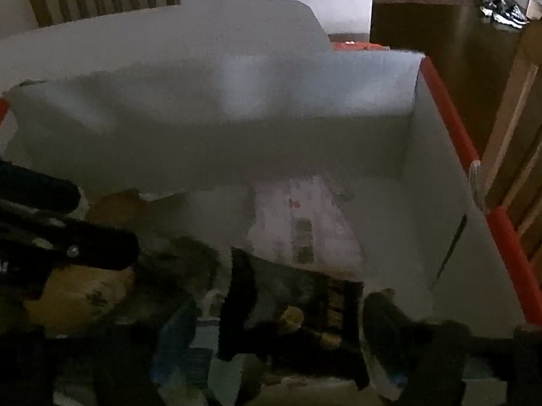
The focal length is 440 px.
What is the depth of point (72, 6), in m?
1.085
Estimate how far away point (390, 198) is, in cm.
30.9
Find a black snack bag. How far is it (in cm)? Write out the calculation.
Location: (298, 318)
Edge pixels: (289, 369), (309, 270)
Span in the image = √((309 - 289)² + (369 - 270)²) = 101 px
Physical span ≈ 4.3 cm
Distance from the camera = focal length × physical span / span in the image = 440 × 4.3 / 101 = 18.7 cm
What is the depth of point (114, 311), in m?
0.232
